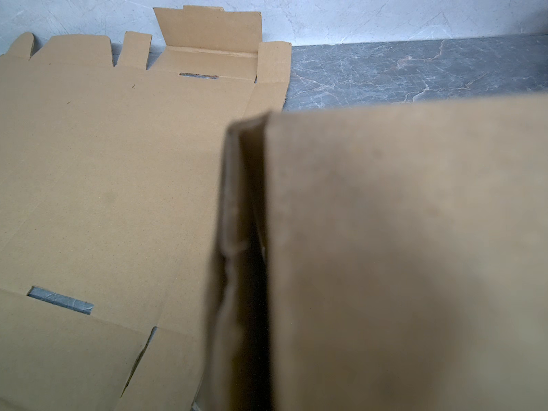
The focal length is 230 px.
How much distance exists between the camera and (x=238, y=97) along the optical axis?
0.923ft

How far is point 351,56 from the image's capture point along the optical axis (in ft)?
1.048

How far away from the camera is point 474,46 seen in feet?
1.062

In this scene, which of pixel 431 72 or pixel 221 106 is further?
pixel 431 72

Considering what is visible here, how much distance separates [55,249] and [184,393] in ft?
0.513

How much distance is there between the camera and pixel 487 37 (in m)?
0.333

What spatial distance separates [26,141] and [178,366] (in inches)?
11.62

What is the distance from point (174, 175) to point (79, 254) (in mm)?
98

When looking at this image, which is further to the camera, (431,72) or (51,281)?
(431,72)

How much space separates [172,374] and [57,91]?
368mm

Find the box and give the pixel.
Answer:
(421, 249)

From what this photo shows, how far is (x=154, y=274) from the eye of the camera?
0.180m

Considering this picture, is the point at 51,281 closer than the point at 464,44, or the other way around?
the point at 51,281

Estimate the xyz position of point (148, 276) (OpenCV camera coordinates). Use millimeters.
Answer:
(-98, 52, 179)

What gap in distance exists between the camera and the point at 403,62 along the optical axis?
30.9cm

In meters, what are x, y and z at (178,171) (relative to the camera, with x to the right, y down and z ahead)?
(-0.096, -0.033, 0.228)

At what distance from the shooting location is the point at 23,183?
227 mm

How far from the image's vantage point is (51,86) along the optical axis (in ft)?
0.996
